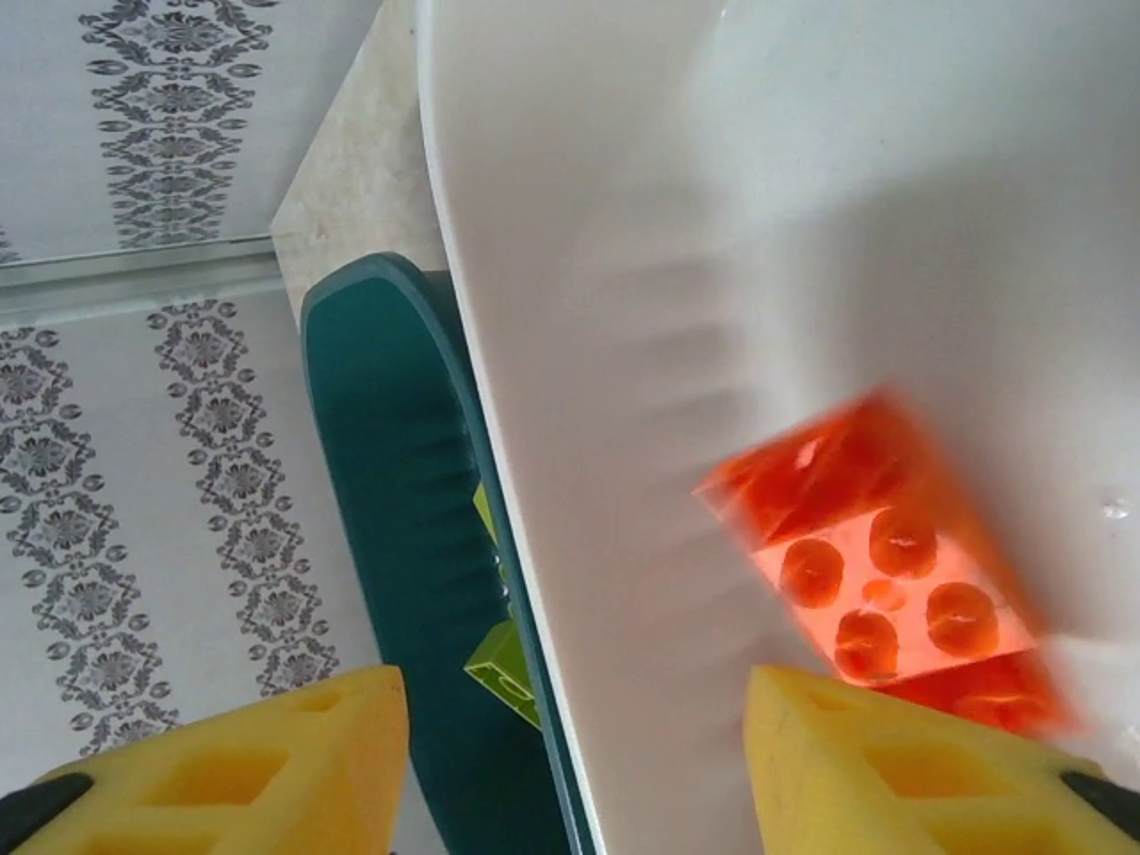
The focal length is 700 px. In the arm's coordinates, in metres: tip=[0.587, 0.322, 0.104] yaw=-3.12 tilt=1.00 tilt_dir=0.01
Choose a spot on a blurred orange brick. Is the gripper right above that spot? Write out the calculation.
Blurred orange brick: pixel (873, 570)
Spot straight below the gripper: (854, 559)
Offset right in the picture ~ 0.003 m
Offset up in the picture ~ -0.002 m
Picture right, in the arm's axes = (cos(yaw), sin(yaw)) = (cos(-3.12), sin(-3.12)) = (-1.000, -0.022)
Picture up, in the arm's axes = (-sin(yaw), cos(yaw)) = (0.022, -1.000)
Move = offset right * picture right + offset up * picture up = 0.003 * (-1.000, -0.022) + (-0.002) * (0.022, -1.000) = (-0.003, 0.002) m
New position = tip + move = (0.587, 0.322) + (-0.003, 0.002) = (0.584, 0.324) m
Length of the move = sqrt((-0.003)**2 + 0.002**2) = 0.004 m
Lined up (within 0.02 m)? 0.004 < 0.02, so yes
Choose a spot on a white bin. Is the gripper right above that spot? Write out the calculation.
White bin: pixel (588, 268)
Spot straight below the gripper: (854, 559)
Offset right in the picture ~ -0.063 m
Offset up in the picture ~ 0.040 m
Picture right, in the arm's axes = (cos(yaw), sin(yaw)) = (cos(-3.12), sin(-3.12)) = (-1.000, -0.022)
Picture up, in the arm's axes = (-sin(yaw), cos(yaw)) = (0.022, -1.000)
Move = offset right * picture right + offset up * picture up = -0.063 * (-1.000, -0.022) + 0.040 * (0.022, -1.000) = (0.064, -0.039) m
New position = tip + move = (0.587, 0.322) + (0.064, -0.039) = (0.651, 0.283) m
Length of the move = sqrt(0.064**2 + (-0.039)**2) = 0.075 m
Lined up (within 0.02 m)? 0.075 >= 0.02, so no
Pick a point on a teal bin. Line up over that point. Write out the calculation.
Teal bin: pixel (392, 464)
Spot straight below the gripper: (854, 559)
Offset right in the picture ~ -0.200 m
Offset up in the picture ~ -0.065 m (measured parallel to the ground, though from here the point appears above the landing spot)
Picture right, in the arm's axes = (cos(yaw), sin(yaw)) = (cos(-3.12), sin(-3.12)) = (-1.000, -0.022)
Picture up, in the arm's axes = (-sin(yaw), cos(yaw)) = (0.022, -1.000)
Move = offset right * picture right + offset up * picture up = -0.200 * (-1.000, -0.022) + (-0.065) * (0.022, -1.000) = (0.199, 0.069) m
New position = tip + move = (0.587, 0.322) + (0.199, 0.069) = (0.786, 0.391) m
Length of the move = sqrt(0.199**2 + 0.069**2) = 0.211 m
Lined up before moving (within 0.02 m)? 0.211 >= 0.02, so no
